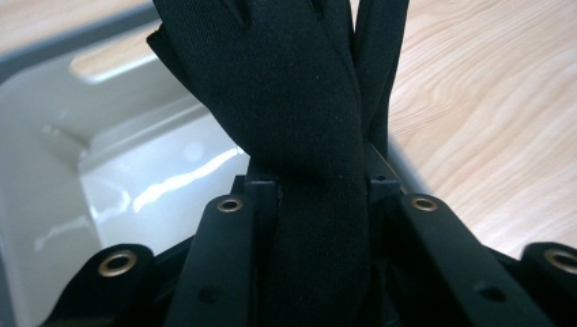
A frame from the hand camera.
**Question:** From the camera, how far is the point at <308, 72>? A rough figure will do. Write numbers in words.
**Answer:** Eighty-three millimetres.

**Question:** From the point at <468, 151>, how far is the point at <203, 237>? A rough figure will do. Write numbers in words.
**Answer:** Two hundred fifty-three millimetres.

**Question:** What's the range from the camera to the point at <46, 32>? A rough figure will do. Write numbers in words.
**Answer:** Two hundred seventy-one millimetres.

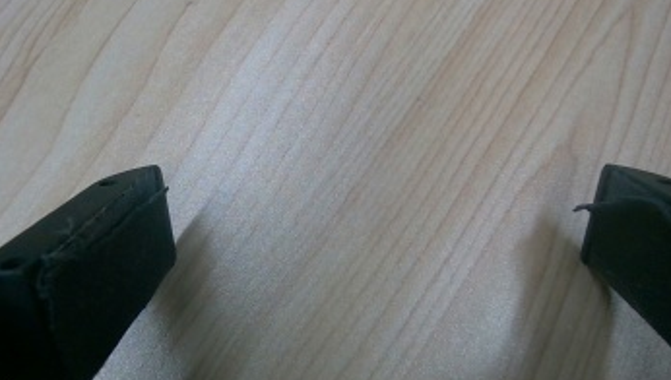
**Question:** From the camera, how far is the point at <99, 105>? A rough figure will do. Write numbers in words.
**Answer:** One hundred fourteen millimetres.

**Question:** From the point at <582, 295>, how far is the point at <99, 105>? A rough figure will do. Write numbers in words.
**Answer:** One hundred twenty-nine millimetres.

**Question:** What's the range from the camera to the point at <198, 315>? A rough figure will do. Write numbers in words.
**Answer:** Ninety-three millimetres.

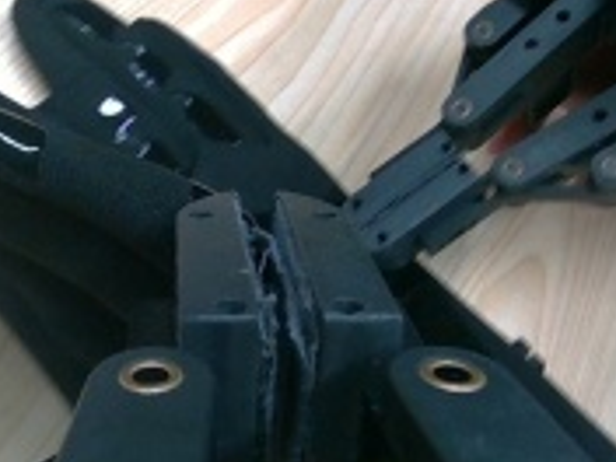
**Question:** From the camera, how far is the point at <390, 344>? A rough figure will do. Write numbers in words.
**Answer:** Eighty-four millimetres.

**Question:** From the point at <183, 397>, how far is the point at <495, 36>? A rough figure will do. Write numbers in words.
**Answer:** One hundred sixty-seven millimetres.

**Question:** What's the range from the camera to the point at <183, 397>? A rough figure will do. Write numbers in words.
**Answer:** Seventy-one millimetres.

